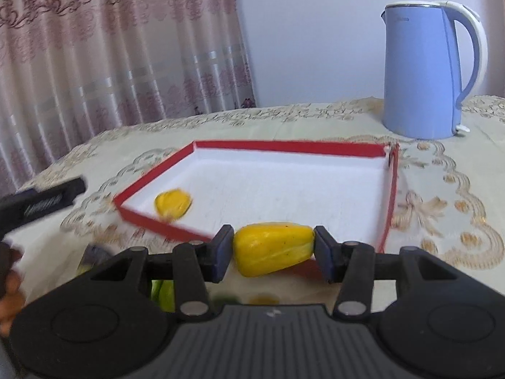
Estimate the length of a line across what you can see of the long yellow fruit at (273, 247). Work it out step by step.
Actual span: about 2.5 cm
Endpoints: (270, 222), (277, 271)
Span in the image = sqrt((277 - 270)^2 + (271 - 222)^2) = 49 px
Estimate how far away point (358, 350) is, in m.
0.042
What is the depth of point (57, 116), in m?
0.728
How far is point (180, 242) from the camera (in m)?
0.260
